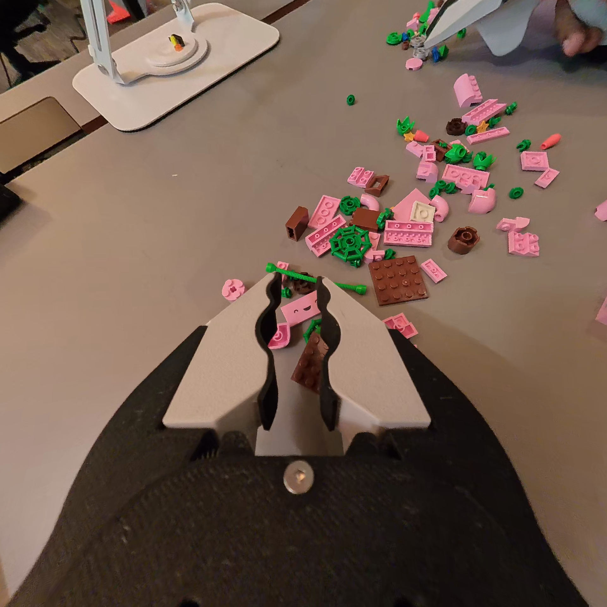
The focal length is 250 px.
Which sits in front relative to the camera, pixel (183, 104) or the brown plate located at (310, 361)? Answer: brown plate located at (310, 361)
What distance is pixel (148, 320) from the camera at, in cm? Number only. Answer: 18.4
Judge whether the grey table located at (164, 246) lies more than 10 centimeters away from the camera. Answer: Yes
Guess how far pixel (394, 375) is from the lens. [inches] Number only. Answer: 3.0
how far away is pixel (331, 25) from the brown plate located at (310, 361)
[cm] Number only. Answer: 40.1
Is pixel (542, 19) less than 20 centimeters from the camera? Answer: No
